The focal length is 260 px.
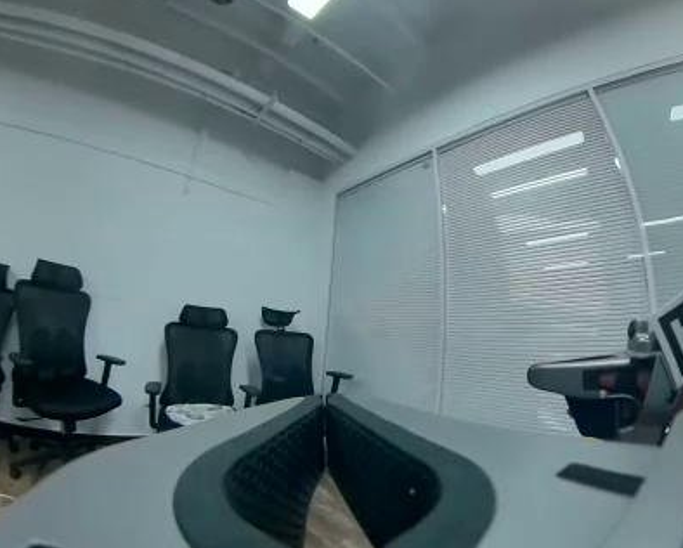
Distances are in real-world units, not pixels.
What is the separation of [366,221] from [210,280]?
4.461 ft

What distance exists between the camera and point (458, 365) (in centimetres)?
142.8

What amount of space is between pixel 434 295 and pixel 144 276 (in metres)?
1.972

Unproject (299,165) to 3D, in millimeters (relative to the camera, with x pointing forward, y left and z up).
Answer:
(2607, 436, 1143)

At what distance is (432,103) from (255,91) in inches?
54.06

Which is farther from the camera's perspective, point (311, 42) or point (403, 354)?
point (311, 42)

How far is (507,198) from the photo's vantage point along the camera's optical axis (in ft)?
4.514

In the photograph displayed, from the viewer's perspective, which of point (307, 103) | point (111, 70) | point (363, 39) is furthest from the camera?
point (307, 103)

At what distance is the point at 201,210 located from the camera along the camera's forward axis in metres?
1.890

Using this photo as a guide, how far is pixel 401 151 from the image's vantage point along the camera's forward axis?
199.3cm

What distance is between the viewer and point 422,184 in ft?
5.998

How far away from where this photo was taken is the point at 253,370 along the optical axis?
6.746ft

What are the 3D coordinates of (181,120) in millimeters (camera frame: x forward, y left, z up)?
(1799, 1344, 1315)

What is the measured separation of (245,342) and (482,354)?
1720 millimetres

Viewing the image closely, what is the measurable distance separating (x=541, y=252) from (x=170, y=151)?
261.4 cm

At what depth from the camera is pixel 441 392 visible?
145.7 cm

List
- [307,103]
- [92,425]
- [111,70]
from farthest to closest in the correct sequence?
[307,103]
[111,70]
[92,425]

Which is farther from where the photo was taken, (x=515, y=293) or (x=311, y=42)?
(x=311, y=42)

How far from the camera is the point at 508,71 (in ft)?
4.490

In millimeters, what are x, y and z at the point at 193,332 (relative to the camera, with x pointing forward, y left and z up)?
(1634, 1022, -410)

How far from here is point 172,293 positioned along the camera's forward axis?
1688 millimetres

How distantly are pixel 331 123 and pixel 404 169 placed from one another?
3.964ft

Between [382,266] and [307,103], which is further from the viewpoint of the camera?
[307,103]
